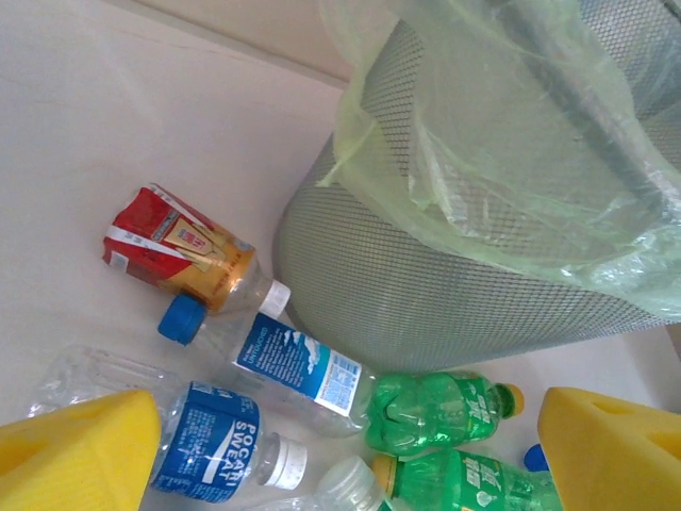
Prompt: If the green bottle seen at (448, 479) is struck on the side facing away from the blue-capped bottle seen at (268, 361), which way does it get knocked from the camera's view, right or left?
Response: left

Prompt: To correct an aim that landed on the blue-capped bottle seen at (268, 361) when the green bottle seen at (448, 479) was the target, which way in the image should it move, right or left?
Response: right

